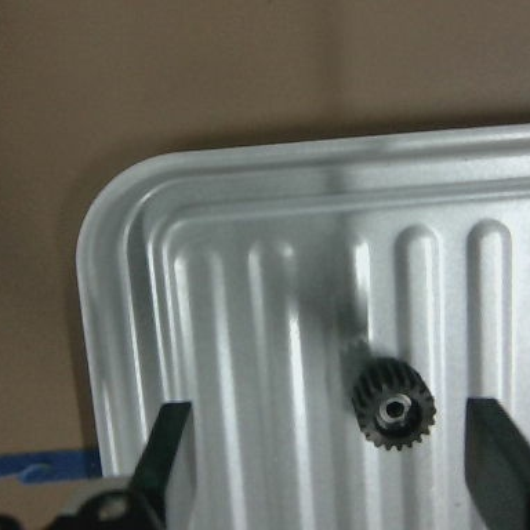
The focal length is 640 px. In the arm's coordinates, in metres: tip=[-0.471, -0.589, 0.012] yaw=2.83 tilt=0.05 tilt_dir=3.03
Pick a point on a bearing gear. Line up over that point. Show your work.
Bearing gear: at (391, 407)
Where the gripper would land: (318, 393)
Offset right in the picture ≈ 0.020 m
Offset up in the picture ≈ -0.002 m
Picture right, in the arm's axes = (cos(yaw), sin(yaw)) = (cos(2.83), sin(2.83)) = (-0.952, 0.307)
Picture up, in the arm's axes = (-sin(yaw), cos(yaw)) = (-0.307, -0.952)
Move = offset right × picture right + offset up × picture up = 0.020 × (-0.952, 0.307) + (-0.002) × (-0.307, -0.952) = (-0.018, 0.008) m
Target = tip + move = (-0.471, -0.589) + (-0.018, 0.008) = (-0.489, -0.581) m
Length of the move = √((-0.018)² + 0.008²) = 0.01970 m
Lined up before moving (within 0.02 m)? 0.01970 < 0.02, so yes
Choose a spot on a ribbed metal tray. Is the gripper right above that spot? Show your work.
Ribbed metal tray: at (251, 268)
Where the gripper would land: (318, 393)
Offset right in the picture ≈ -0.018 m
Offset up in the picture ≈ 0.037 m
Picture right, in the arm's axes = (cos(yaw), sin(yaw)) = (cos(2.83), sin(2.83)) = (-0.952, 0.307)
Picture up, in the arm's axes = (-sin(yaw), cos(yaw)) = (-0.307, -0.952)
Move = offset right × picture right + offset up × picture up = -0.018 × (-0.952, 0.307) + 0.037 × (-0.307, -0.952) = (0.006, -0.041) m
Target = tip + move = (-0.471, -0.589) + (0.006, -0.041) = (-0.465, -0.630) m
Length of the move = √(0.006² + (-0.041)²) = 0.041 m
Lined up (within 0.02 m)? 0.041 ≥ 0.02, so no
